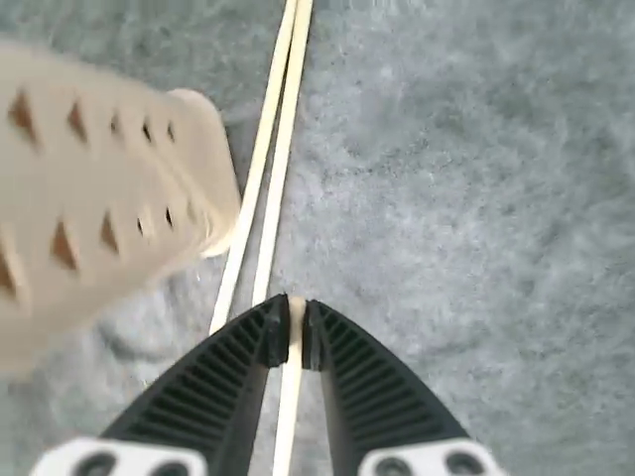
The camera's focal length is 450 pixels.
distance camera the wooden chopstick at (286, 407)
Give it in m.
Maybe 0.213 meters.
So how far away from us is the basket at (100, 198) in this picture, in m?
Approximately 0.114 meters.
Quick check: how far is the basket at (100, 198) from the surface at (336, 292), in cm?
Roughly 11.3 centimeters in a straight line.
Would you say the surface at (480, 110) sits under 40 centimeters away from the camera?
yep
